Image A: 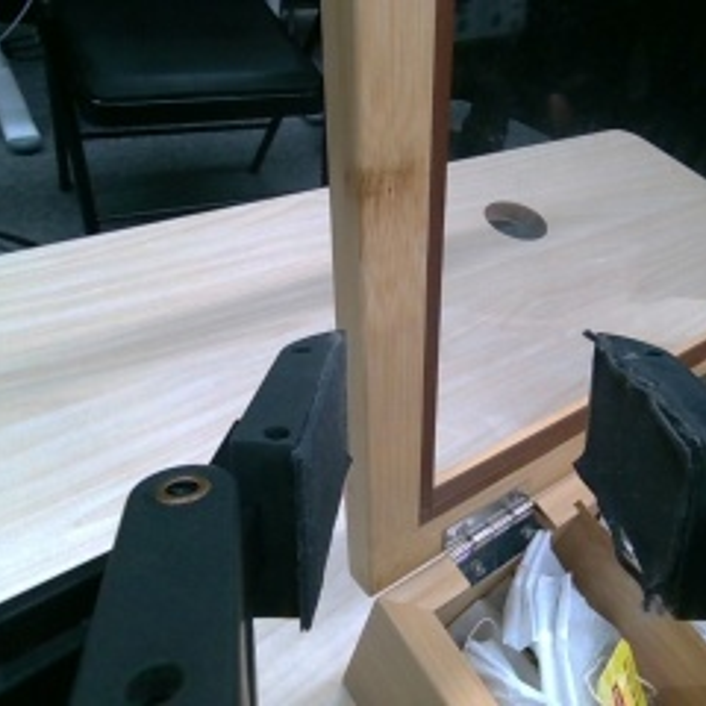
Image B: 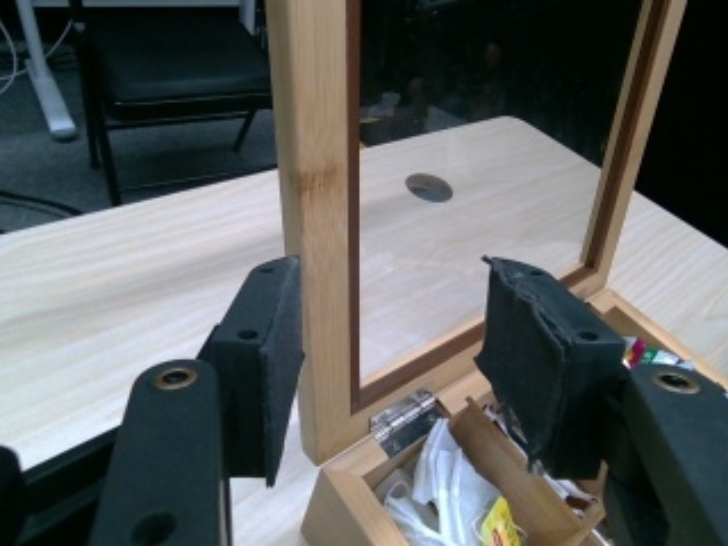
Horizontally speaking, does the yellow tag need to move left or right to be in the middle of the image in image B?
left
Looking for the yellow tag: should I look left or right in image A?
right
